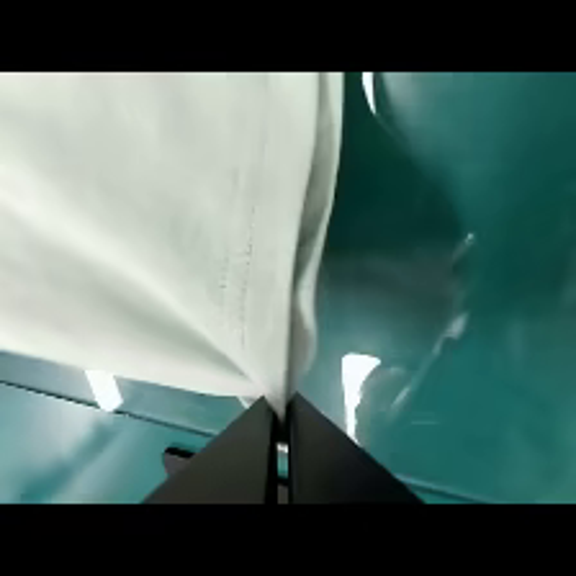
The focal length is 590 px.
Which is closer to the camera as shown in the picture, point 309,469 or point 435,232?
point 309,469

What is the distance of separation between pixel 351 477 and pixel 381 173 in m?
0.10

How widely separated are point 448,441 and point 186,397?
0.410 feet

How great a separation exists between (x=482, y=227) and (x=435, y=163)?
0.078 feet

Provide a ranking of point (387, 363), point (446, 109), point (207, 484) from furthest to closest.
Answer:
point (387, 363)
point (446, 109)
point (207, 484)

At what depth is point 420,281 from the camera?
191 millimetres

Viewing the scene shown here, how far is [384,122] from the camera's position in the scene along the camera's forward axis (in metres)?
0.17

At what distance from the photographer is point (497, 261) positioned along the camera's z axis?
6.92 inches

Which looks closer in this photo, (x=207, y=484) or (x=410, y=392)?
(x=207, y=484)

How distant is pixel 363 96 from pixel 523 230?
59mm

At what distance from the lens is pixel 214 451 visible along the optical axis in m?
0.12

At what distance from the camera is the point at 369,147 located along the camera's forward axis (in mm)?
172

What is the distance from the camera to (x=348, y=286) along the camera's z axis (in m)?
0.20

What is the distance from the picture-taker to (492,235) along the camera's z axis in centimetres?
17.2

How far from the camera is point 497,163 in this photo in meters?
0.16

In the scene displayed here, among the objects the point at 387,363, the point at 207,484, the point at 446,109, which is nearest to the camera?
the point at 207,484

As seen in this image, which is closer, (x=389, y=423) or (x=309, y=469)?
(x=309, y=469)

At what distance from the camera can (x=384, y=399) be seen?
0.23 meters

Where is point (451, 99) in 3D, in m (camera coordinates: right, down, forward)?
(0.053, -0.058, 0.155)

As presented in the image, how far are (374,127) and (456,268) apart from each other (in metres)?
0.05

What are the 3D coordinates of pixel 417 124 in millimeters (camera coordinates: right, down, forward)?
(46, -54, 162)

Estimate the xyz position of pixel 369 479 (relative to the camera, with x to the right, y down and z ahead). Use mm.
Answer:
(23, 31, 114)
